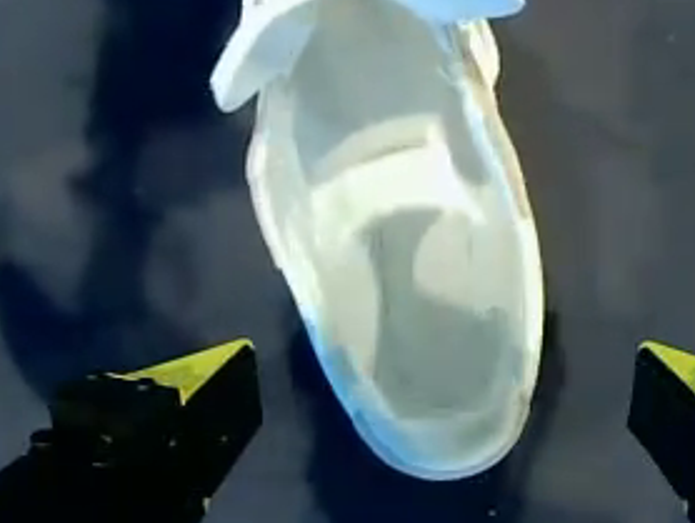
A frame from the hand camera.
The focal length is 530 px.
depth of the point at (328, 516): 28.3 cm.
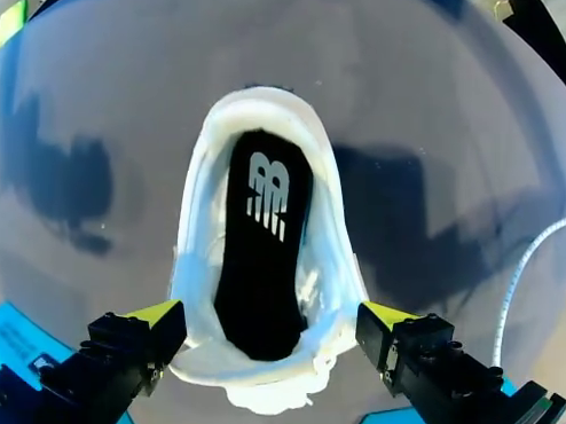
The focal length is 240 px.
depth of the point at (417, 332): 6.6 cm.
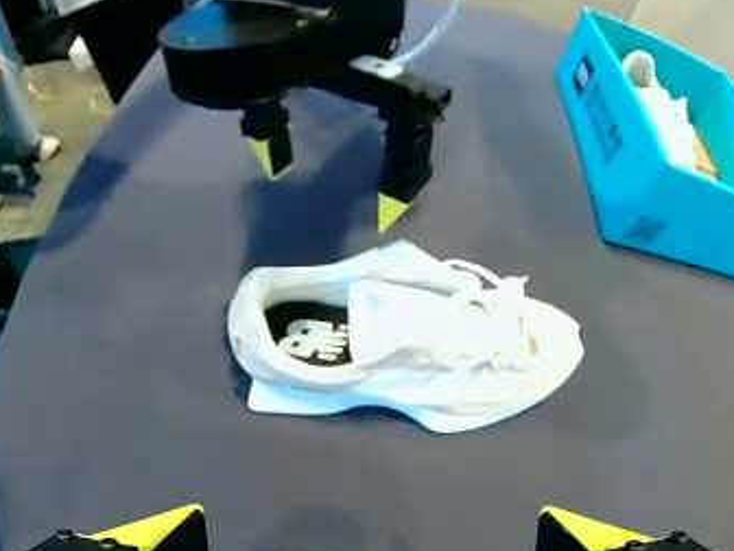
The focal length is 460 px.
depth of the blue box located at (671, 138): 48.4 cm.
